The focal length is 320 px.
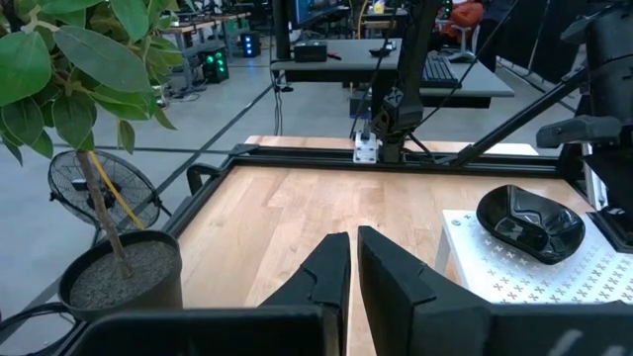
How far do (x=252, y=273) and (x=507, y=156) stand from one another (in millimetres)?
608

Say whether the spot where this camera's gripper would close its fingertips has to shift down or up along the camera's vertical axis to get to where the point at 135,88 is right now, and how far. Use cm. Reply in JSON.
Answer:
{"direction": "up", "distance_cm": 7.0}

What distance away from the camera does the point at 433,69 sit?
1.180 m

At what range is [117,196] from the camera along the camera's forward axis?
1585 mm

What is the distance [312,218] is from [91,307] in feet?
1.132

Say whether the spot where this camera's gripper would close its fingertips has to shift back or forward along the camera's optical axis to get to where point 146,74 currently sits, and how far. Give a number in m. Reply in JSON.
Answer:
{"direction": "forward", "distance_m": 0.068}

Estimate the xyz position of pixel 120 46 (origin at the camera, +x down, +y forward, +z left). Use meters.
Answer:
(-0.073, 0.173, 0.108)

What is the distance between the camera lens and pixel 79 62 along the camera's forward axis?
0.165m

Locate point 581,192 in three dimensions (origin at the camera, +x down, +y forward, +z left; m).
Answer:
(0.022, 0.619, -0.512)

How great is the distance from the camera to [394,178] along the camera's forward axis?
27.15 inches

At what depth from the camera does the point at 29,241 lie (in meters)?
1.931

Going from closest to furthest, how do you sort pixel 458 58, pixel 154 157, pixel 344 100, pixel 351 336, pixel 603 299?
pixel 603 299 → pixel 351 336 → pixel 458 58 → pixel 154 157 → pixel 344 100

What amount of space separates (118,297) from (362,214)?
1.278 feet

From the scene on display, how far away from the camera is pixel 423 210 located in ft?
1.926

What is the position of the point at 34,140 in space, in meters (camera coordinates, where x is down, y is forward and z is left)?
(-0.023, 0.183, 0.165)

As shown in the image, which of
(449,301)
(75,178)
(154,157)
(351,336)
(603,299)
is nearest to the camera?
(449,301)

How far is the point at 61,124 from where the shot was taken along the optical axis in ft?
0.618

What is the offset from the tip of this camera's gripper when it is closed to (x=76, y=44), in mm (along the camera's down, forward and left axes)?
(-91, 55, 136)

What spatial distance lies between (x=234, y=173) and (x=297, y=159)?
0.479 feet

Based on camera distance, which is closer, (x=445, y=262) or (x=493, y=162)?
(x=445, y=262)

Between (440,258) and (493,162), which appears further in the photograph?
(493,162)

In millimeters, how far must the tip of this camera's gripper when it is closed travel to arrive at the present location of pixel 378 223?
461

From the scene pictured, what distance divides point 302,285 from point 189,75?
534.3cm

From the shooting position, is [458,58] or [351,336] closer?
[351,336]

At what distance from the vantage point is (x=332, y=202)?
620 millimetres

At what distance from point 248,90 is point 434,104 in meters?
3.992

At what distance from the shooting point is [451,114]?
10.232ft
